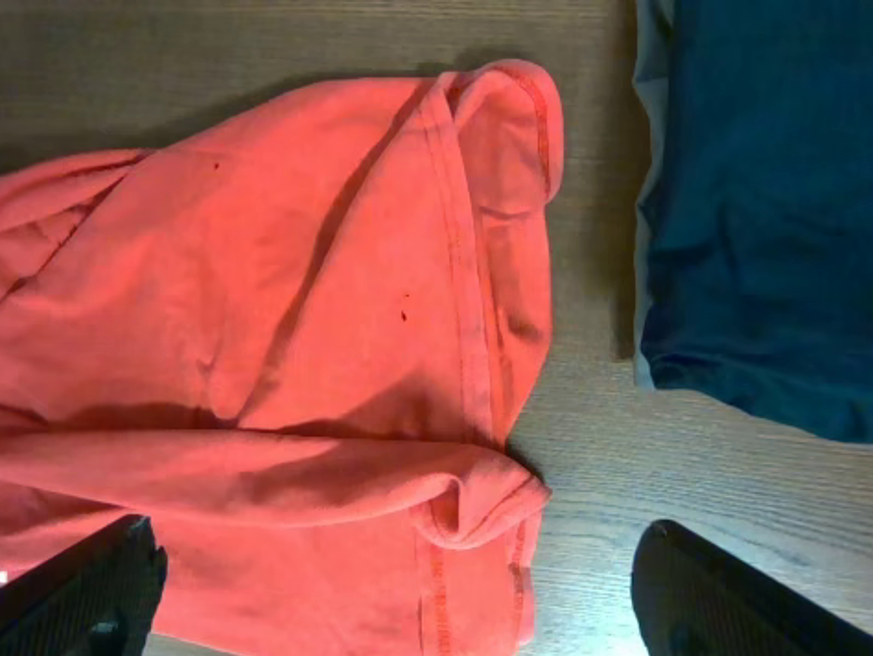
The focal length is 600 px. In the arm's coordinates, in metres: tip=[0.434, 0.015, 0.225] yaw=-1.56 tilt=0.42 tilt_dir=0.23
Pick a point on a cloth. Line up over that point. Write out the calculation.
Cloth: pixel (207, 332)
Going straight down, the gripper lands at: (438, 388)
Offset right in the image: about -0.126 m
Offset up in the image: about 0.027 m
Image right, in the arm's axes = (cos(yaw), sin(yaw)) = (cos(-1.56), sin(-1.56)) = (0.011, -1.000)
Image up, in the arm's axes = (-sin(yaw), cos(yaw)) = (1.000, 0.011)
Move = offset right * image right + offset up * image up = -0.126 * (0.011, -1.000) + 0.027 * (1.000, 0.011) = (0.026, 0.126) m
New position = tip + move = (0.434, 0.015) + (0.026, 0.126) = (0.460, 0.141) m
Distance to move = sqrt(0.026^2 + 0.126^2) = 0.129 m
Lined up to begin with (within 0.02 m)? 0.129 >= 0.02, so no
